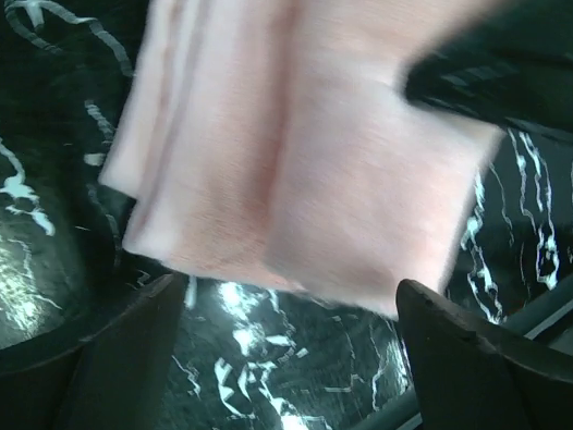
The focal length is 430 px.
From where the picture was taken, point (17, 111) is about 167 mm away.
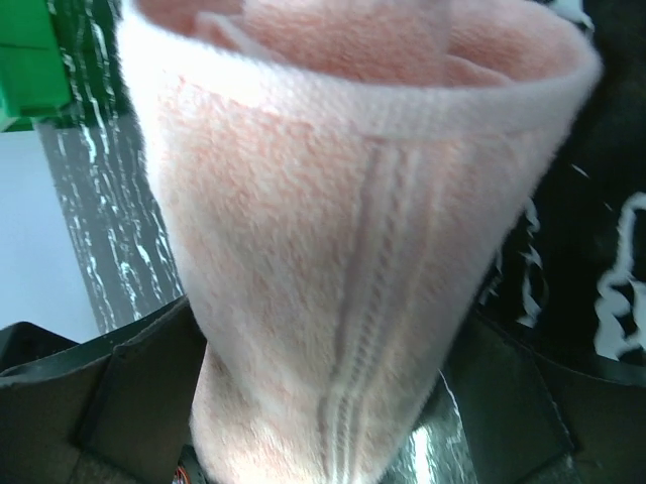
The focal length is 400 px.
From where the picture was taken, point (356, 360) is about 96 mm away.
